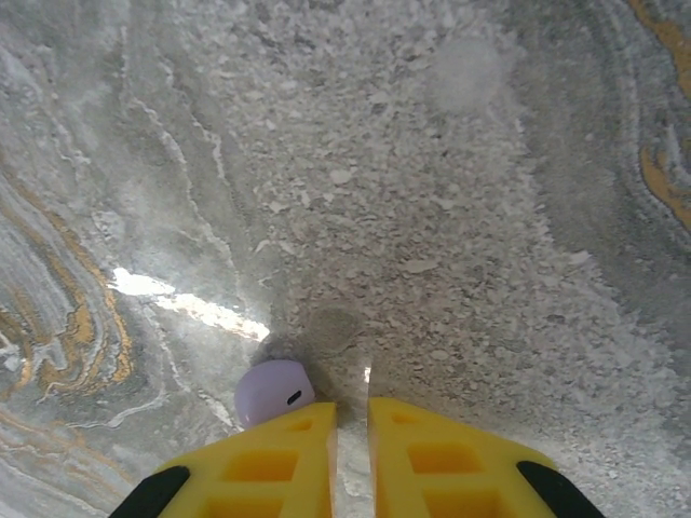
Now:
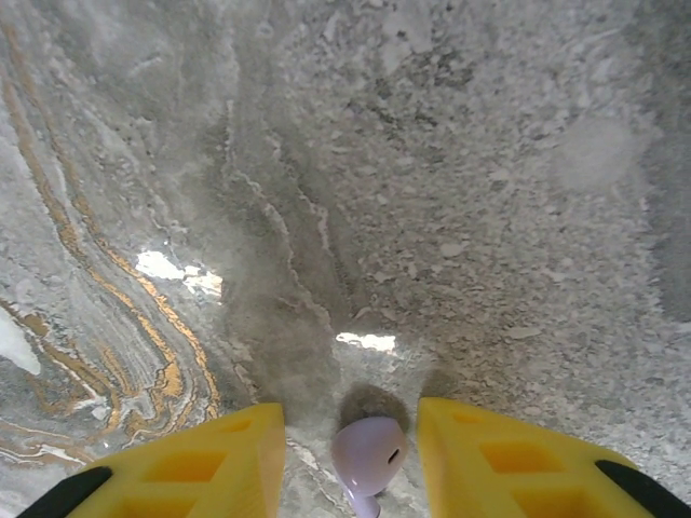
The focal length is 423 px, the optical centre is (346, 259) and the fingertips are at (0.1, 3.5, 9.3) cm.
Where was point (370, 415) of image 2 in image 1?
[277, 359]
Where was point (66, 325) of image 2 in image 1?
out of view
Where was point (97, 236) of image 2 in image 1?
[5, 169]
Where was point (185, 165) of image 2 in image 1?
[85, 93]
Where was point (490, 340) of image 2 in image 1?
[389, 275]
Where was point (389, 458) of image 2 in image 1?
[289, 398]
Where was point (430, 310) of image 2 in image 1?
[326, 242]
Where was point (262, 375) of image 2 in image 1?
[170, 317]
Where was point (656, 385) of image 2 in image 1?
[558, 324]
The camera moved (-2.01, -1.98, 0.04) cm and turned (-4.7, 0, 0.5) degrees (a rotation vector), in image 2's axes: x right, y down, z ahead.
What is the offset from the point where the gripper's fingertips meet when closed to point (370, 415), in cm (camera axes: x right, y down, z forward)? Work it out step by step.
In image 1: (277, 359)
Lens distortion: small
Corrected for the turn = (277, 359) rotated by (4.7, 0, -0.5) degrees = (279, 324)
Shift in x = 279 - 370 = -91 px
Pixels from centre = 279 - 346 = -67 px
Depth = (focal length × move right - pixels from centre × move ahead) / shift = (423 × (-2.01) - (-67) × 0.04) / (-91) = (-850.23 - (-2.68)) / (-91) = -847.55 / (-91) = 9.3 cm
Right of the camera = (x - centre x) × depth / focal length = (370 - 346) × 9.3 / 423 = 0.5 cm
Down from the camera = (y - centre y) × depth / focal length = (415 - 259) × 9.3 / 423 = 3.4 cm
From the fingertips = (right, down, depth) - fingertips = (0.5, 3.4, 9.3) - (0.1, 3.5, 9.3) = (0.4, -0.1, 0.0) cm
Between the fingers? yes
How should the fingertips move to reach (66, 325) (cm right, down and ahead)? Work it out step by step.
In image 1: out of view, so can't triangulate
Estimated depth ≈ 9.1 cm
Right of the camera = (x - centre x) × depth / focal length = (66 - 346) × 9.1 / 423 = -6.0 cm
Down from the camera = (y - centre y) × depth / focal length = (325 - 259) × 9.1 / 423 = 1.4 cm
From the fingertips = (right, down, depth) - fingertips = (-6.0, 1.4, 9.1) - (0.1, 3.5, 9.3) = (-6.1, -2.1, -0.2) cm
Between the fingers? no
